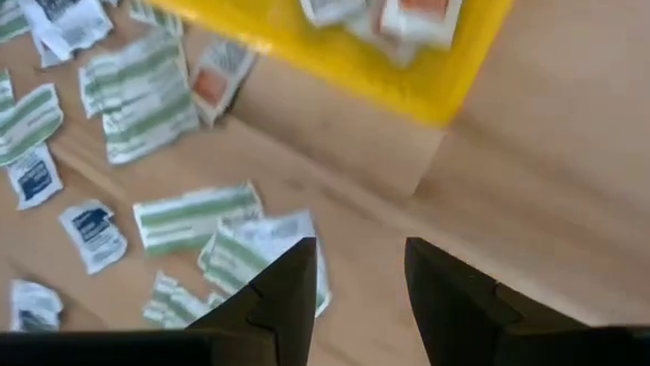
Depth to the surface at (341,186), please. 192 millimeters
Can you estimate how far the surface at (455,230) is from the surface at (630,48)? 104 millimeters
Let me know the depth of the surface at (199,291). 230 millimeters
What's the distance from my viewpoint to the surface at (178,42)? 214 millimeters
